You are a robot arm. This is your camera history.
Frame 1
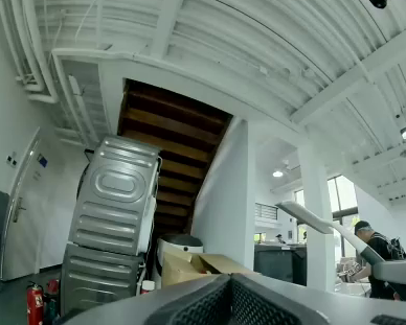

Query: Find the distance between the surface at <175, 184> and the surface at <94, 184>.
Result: In the real scene, the surface at <175, 184> and the surface at <94, 184> are separated by 1.40 m, point to point.
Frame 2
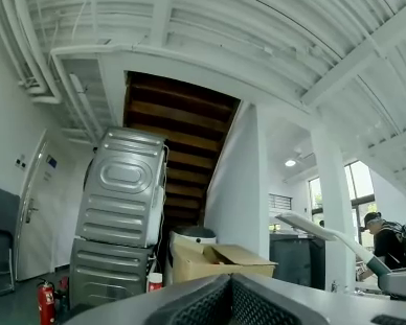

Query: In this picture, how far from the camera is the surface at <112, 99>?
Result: In this image, the depth of the surface at <112, 99> is roughly 1.76 m.
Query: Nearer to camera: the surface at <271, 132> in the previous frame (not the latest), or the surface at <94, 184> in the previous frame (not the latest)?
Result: Looking at the surface at <271, 132> in the previous frame (not the latest) and the surface at <94, 184> in the previous frame (not the latest), the camera sits closer to the surface at <94, 184> in the previous frame (not the latest).
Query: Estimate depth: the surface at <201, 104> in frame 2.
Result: In camera coordinates, the surface at <201, 104> in frame 2 has a depth of 1.84 m.
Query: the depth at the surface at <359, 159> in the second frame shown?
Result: Looking through the camera, the surface at <359, 159> in the second frame shown is about 2.11 m away.
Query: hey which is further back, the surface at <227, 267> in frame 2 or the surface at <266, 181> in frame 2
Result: Comparing the surface at <266, 181> in frame 2 and the surface at <227, 267> in frame 2, the more distant object is the surface at <266, 181> in frame 2.
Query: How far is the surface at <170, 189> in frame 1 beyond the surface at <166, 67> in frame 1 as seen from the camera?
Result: Relative to the surface at <166, 67> in frame 1, the surface at <170, 189> in frame 1 is further back by 1.04 m.
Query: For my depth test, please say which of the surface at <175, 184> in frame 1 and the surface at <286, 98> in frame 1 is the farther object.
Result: For the surface at <175, 184> in frame 1 versus the surface at <286, 98> in frame 1, the deeper object is the surface at <175, 184> in frame 1.
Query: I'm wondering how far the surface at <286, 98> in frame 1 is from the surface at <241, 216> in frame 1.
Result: The surface at <286, 98> in frame 1 lies at a distance from the surface at <241, 216> in frame 1 of about 1.48 m.
